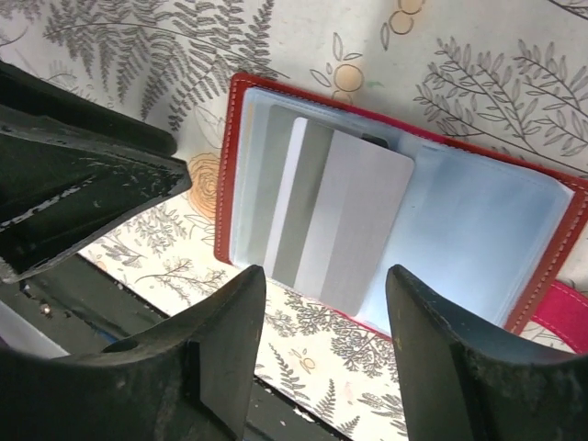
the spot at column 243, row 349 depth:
4.3 inches.
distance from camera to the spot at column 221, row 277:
9.7 inches.
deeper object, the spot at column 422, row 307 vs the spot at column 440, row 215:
The spot at column 440, row 215.
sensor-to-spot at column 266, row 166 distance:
7.3 inches.
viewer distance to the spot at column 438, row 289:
6.5 inches.
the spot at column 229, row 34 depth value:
7.3 inches.
